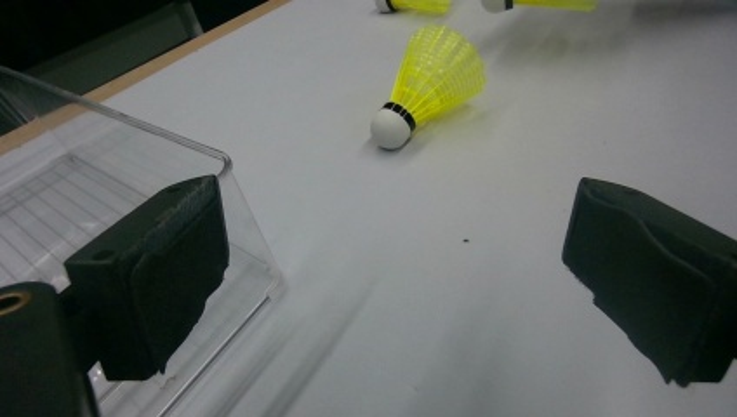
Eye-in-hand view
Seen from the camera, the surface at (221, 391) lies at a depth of 15.8 centimeters.
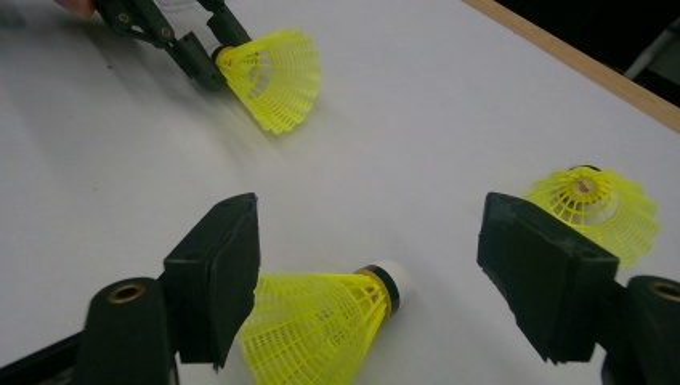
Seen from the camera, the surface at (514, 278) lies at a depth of 8.4 centimeters.
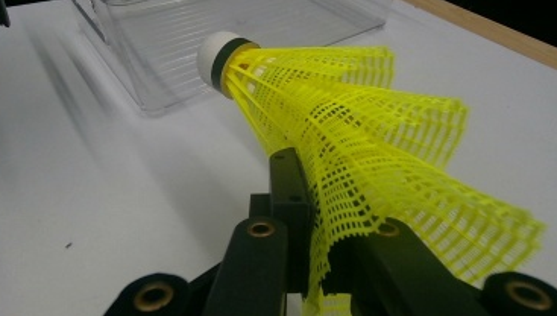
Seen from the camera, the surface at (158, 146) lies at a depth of 20.5 centimeters.
